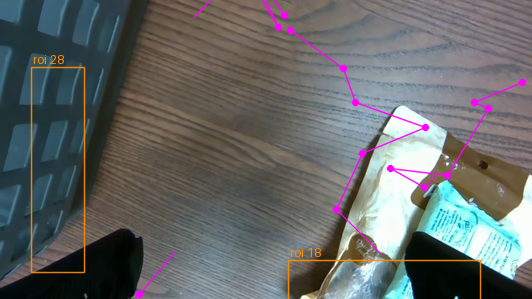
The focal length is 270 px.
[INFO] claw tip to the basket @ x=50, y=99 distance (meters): 0.141
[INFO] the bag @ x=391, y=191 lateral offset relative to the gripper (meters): right 0.092
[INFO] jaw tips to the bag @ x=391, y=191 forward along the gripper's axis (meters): 0.094
